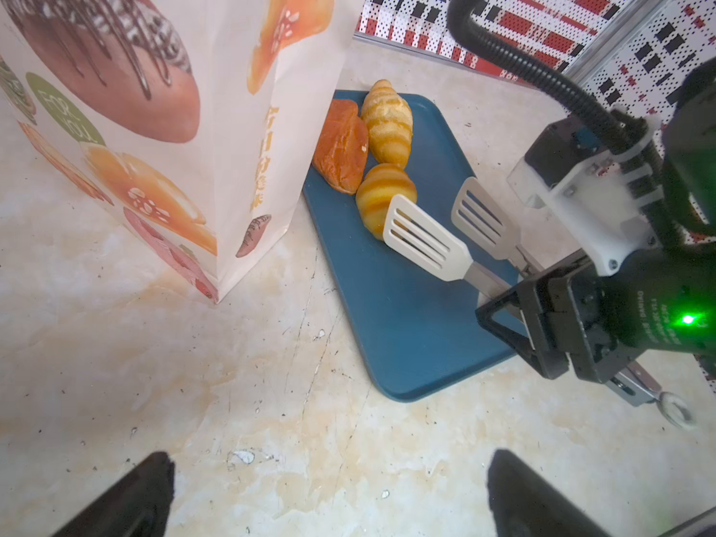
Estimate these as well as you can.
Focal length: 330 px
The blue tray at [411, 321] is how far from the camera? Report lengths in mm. 353mm
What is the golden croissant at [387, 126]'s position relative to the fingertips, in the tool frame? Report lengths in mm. 76mm right, then 71mm up, then 382mm forward
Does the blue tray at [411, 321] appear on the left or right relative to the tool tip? Right
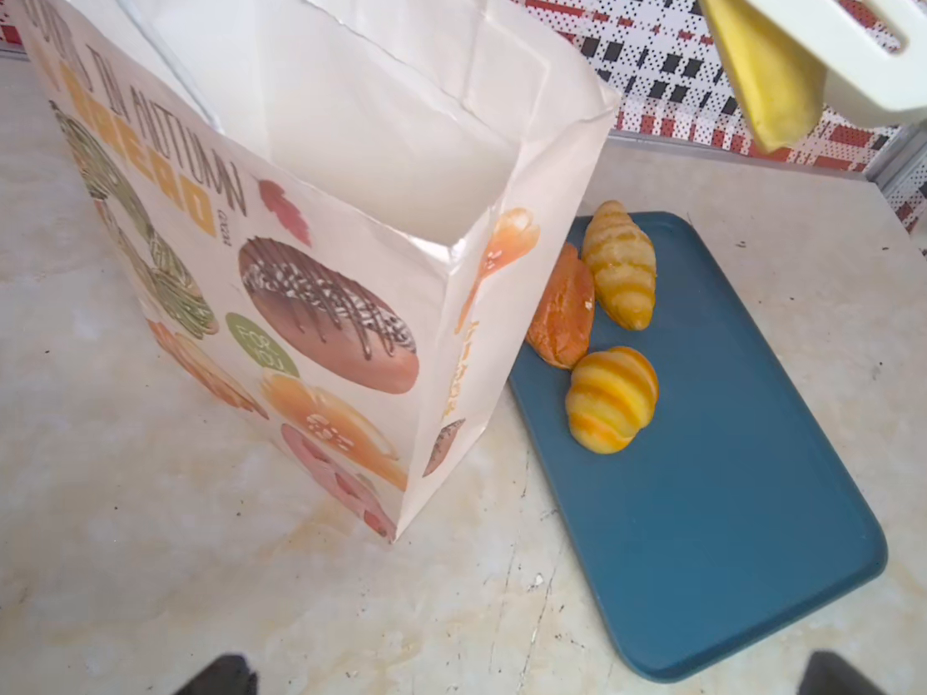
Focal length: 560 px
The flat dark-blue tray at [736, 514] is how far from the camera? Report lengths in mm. 448mm
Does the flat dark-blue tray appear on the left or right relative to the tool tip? Right
